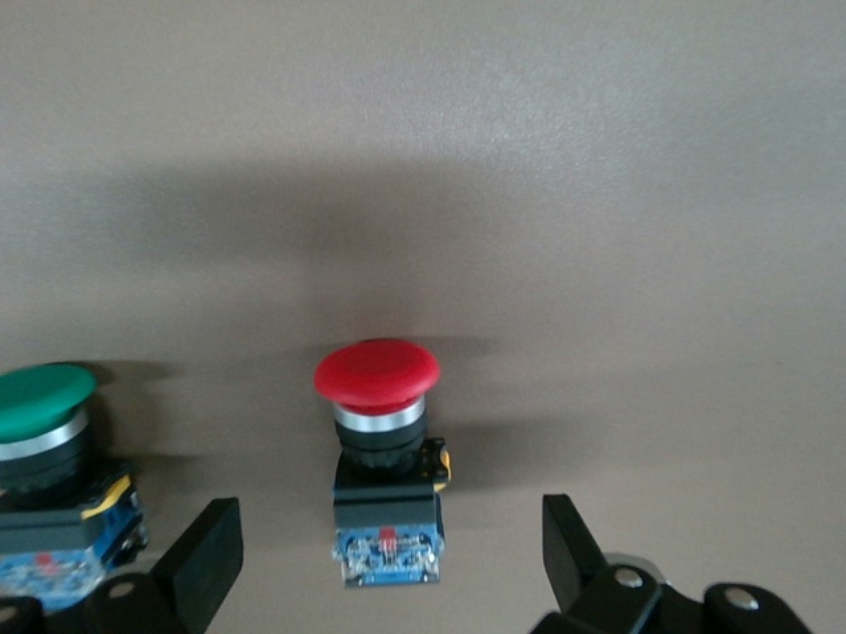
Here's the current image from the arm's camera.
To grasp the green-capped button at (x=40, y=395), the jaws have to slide left.
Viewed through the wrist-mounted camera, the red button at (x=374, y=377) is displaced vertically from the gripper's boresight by 4.2 cm up.
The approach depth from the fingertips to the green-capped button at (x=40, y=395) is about 0.5 cm.
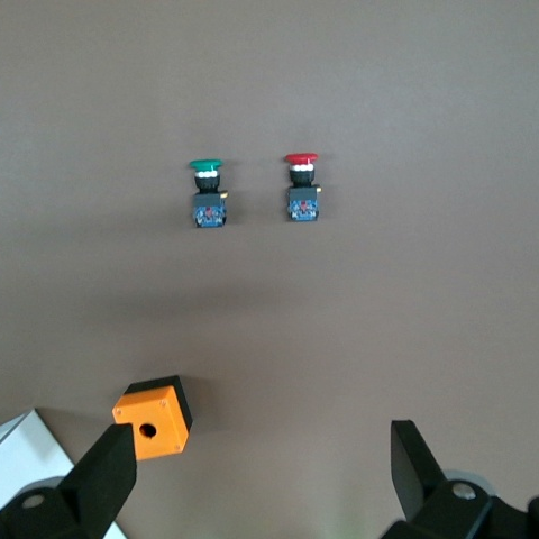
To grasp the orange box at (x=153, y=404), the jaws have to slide left.
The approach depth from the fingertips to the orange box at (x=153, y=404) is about 36.7 cm.
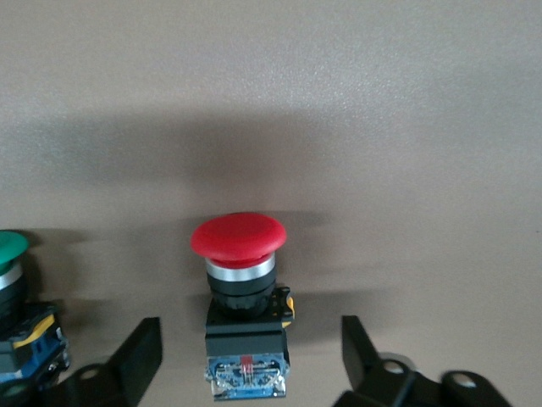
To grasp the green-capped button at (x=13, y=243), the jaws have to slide left.
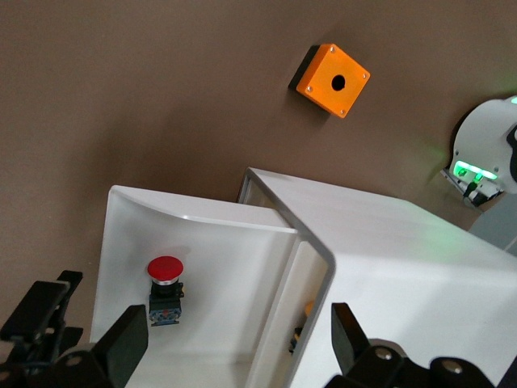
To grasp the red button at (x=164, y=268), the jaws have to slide left.
